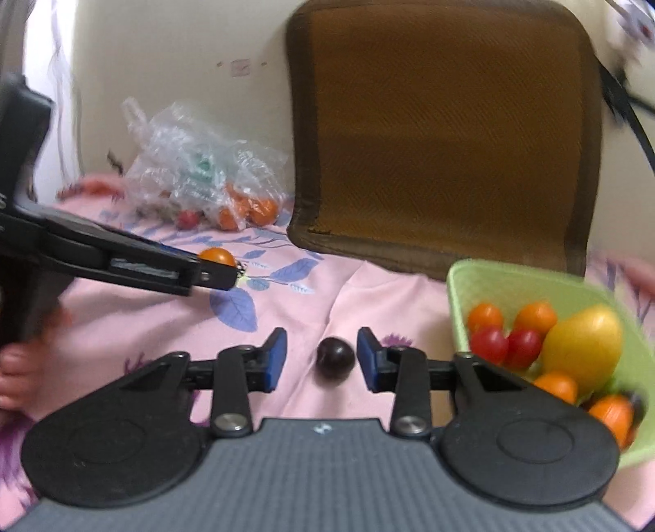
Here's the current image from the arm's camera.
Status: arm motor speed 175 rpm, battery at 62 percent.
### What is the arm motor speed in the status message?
The arm motor speed is 175 rpm.

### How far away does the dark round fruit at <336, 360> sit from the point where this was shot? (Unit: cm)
approximately 17.0 centimeters

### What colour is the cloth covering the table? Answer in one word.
Pink

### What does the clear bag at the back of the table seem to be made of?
It seems to be made of thin, see-through plastic.

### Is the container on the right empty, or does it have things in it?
It has things in it

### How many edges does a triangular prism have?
A triangular prism has nine edges.

